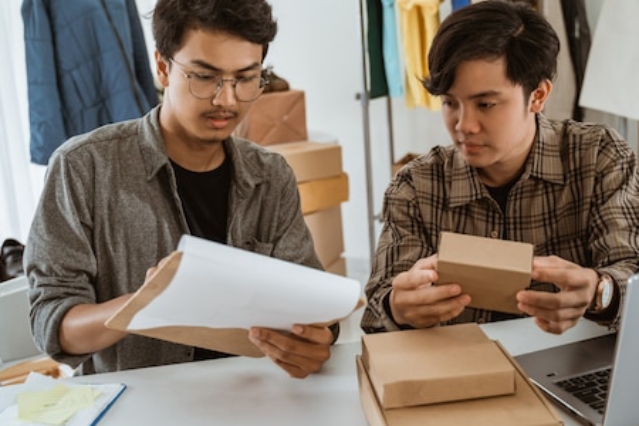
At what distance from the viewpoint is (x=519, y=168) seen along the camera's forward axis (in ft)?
5.27

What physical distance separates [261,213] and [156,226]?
0.68ft

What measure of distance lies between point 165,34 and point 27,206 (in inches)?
74.2

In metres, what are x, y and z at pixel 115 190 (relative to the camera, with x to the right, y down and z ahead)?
(-0.37, -0.04, 1.47)

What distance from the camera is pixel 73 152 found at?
4.79 ft

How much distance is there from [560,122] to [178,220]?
82cm

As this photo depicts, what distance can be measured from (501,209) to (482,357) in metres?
0.60

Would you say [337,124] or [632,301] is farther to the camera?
[337,124]

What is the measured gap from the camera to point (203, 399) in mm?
1222

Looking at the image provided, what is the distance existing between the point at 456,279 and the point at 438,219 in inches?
19.1

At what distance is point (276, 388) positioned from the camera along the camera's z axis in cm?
124

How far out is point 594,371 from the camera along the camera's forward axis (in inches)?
48.1

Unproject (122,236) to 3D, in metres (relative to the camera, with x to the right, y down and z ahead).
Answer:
(-0.36, 0.04, 1.48)

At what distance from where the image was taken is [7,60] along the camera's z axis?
2938 mm

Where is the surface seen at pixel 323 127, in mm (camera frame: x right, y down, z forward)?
(19, -451, 4173)

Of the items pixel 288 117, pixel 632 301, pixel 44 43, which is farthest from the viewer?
pixel 288 117

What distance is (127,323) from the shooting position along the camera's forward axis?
3.33ft

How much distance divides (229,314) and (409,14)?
257 centimetres

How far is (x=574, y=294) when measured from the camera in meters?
1.22

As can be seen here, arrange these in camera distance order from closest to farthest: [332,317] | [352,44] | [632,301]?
1. [632,301]
2. [332,317]
3. [352,44]

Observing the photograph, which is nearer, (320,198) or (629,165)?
(629,165)

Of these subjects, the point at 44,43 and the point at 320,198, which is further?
the point at 320,198

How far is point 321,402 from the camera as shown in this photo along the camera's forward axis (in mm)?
1187
